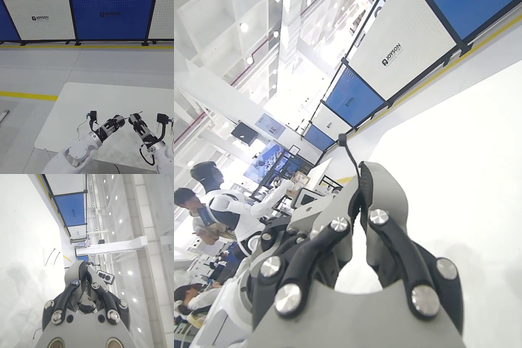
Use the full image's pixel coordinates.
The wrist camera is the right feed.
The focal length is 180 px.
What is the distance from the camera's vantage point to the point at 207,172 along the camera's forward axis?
1293mm

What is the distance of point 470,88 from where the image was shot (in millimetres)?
404

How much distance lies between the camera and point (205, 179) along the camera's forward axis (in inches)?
51.16

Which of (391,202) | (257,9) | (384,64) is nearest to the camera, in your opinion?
(391,202)

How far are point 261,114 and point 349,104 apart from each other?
180.7cm

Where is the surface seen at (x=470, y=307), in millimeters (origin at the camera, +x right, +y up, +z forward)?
(139, -152, 181)

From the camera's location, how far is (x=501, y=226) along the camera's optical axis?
19.3 centimetres

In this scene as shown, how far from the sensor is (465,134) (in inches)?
13.06

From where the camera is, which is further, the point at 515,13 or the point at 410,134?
the point at 515,13

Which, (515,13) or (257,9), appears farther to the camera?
(257,9)

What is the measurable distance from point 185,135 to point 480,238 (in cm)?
544.9

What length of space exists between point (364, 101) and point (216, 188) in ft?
8.49

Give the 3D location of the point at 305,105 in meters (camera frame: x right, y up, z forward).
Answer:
(-1.124, 1.913, 5.111)

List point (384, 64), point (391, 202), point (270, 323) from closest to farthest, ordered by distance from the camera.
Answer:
point (270, 323) → point (391, 202) → point (384, 64)

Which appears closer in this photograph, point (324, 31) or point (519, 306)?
point (519, 306)

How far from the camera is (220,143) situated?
181.76 inches

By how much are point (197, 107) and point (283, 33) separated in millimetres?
2514

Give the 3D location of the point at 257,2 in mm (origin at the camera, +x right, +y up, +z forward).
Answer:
(-1664, 3255, 3635)

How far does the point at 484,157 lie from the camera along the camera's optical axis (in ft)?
0.87

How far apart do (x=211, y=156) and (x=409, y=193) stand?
221.95 inches

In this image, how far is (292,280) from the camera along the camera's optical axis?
0.07m

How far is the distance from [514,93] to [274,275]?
17.13 inches

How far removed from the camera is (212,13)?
326.0 cm
